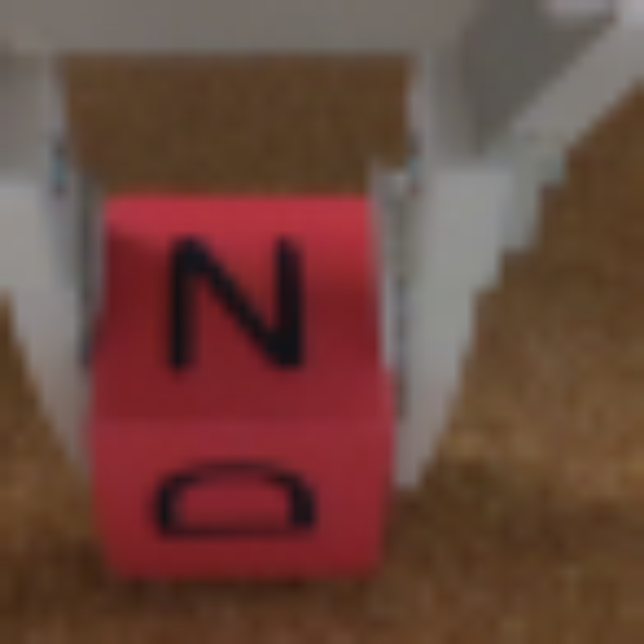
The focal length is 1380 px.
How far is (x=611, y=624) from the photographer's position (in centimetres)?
17.2

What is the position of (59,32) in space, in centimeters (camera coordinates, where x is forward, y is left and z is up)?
(42.6, 8.0, 8.8)

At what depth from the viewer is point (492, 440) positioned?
0.21 metres

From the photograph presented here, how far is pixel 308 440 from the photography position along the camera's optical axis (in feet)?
0.54

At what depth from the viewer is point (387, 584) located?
17.9cm

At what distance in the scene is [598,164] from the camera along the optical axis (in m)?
0.33

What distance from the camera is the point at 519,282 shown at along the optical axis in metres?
0.27

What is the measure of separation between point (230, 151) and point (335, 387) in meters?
0.18

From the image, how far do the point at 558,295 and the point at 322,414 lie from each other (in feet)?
0.35

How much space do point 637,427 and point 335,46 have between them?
0.24 m

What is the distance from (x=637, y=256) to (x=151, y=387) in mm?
141

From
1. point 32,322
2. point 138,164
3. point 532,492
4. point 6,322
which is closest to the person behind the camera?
point 32,322

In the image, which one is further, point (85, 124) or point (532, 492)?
point (85, 124)

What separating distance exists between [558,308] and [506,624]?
0.313ft

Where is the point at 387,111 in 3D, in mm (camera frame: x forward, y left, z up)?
(366, -17, 55)

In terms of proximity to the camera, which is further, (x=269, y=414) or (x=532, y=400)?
(x=532, y=400)

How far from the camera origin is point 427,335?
0.17 m

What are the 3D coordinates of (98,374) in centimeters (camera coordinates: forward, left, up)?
(16.8, 2.7, -0.6)

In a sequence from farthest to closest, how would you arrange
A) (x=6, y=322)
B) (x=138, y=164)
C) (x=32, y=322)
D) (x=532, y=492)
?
(x=138, y=164) > (x=6, y=322) > (x=532, y=492) > (x=32, y=322)

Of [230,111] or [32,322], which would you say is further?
[230,111]

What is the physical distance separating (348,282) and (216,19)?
0.876 ft

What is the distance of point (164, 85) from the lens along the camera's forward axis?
1.261ft

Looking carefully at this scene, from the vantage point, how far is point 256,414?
0.16m
